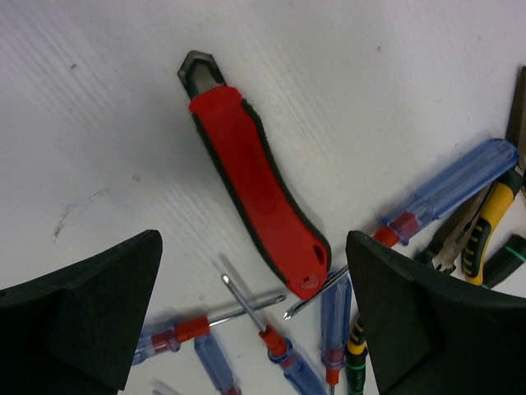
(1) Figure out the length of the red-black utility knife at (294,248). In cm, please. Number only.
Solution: 15.7
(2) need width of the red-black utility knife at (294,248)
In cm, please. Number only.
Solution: 2.9
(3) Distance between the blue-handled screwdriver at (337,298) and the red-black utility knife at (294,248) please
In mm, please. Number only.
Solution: 60
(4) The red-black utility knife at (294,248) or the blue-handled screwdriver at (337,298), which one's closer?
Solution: red-black utility knife
